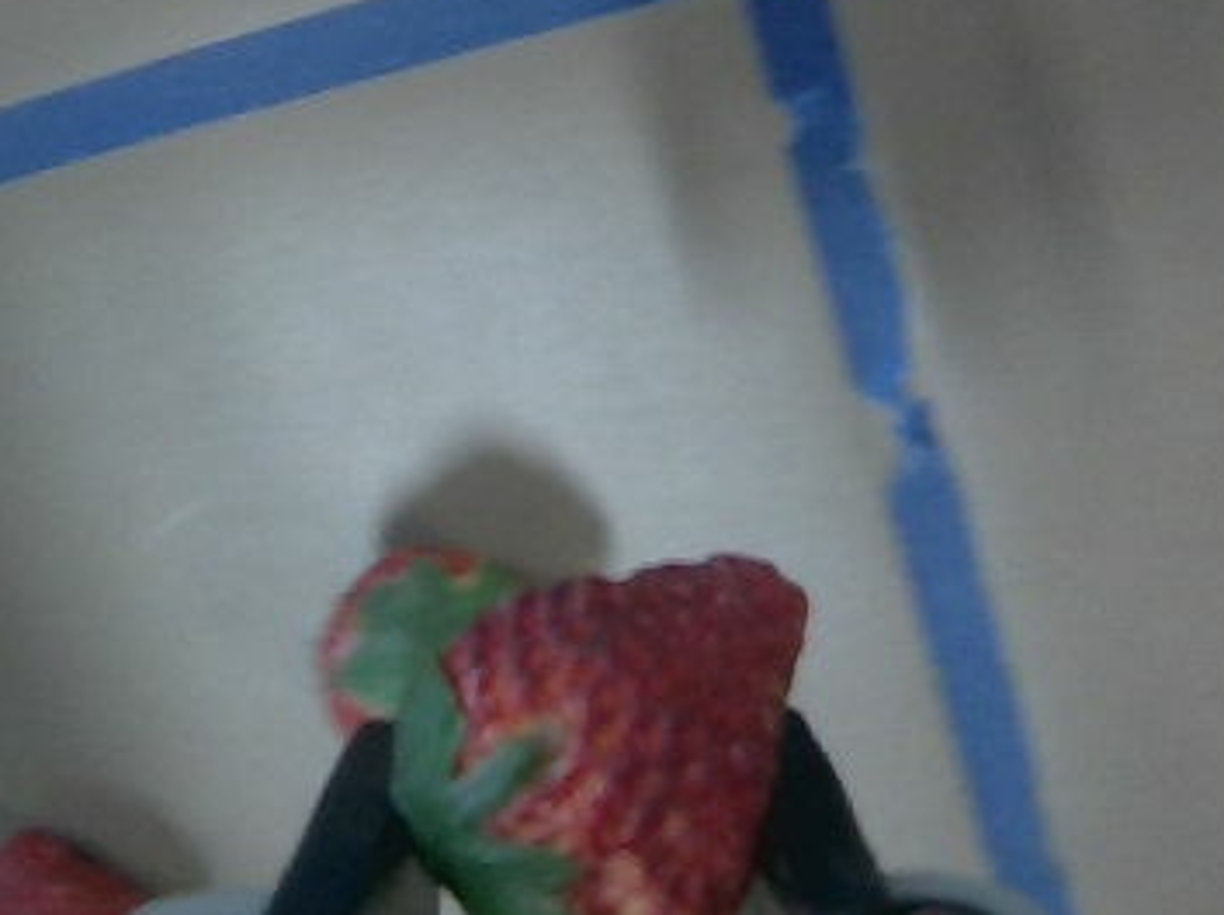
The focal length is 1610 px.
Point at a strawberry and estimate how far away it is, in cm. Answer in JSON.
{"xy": [591, 736], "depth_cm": 12.7}
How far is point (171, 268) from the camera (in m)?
0.221
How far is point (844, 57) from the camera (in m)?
0.192
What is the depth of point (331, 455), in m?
0.225
